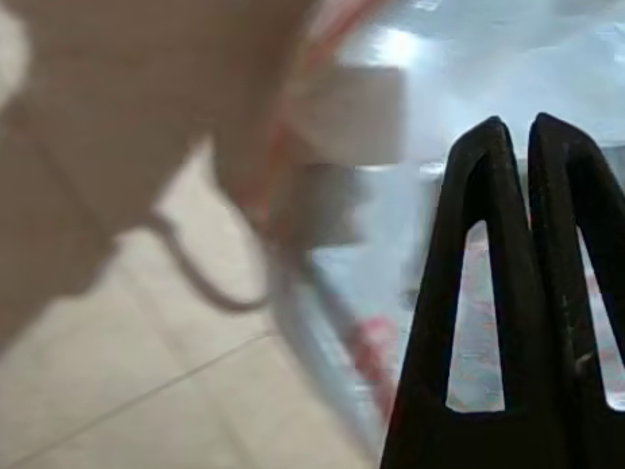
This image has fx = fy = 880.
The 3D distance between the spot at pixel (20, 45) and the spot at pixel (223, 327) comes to 21.5 centimeters.
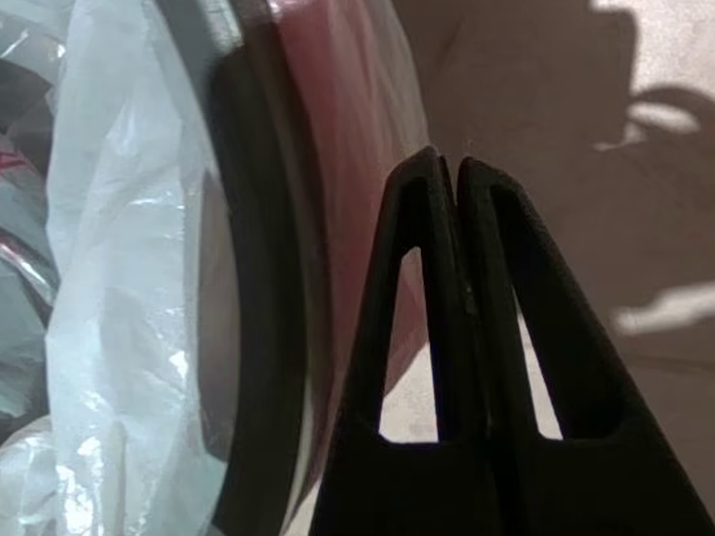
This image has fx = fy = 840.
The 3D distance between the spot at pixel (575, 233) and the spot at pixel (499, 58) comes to 9.2 centimeters.
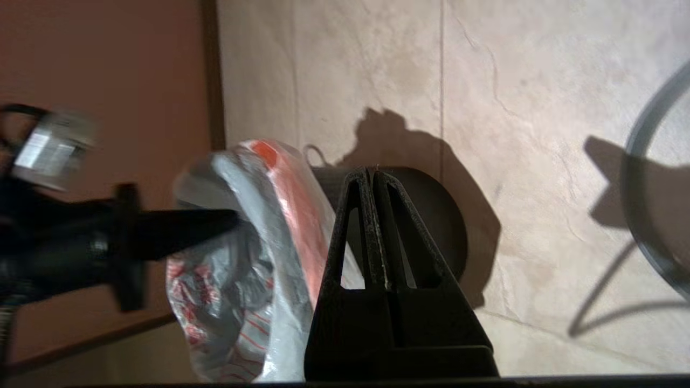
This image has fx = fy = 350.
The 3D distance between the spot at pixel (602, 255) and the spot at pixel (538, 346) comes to 12.3 centimeters.
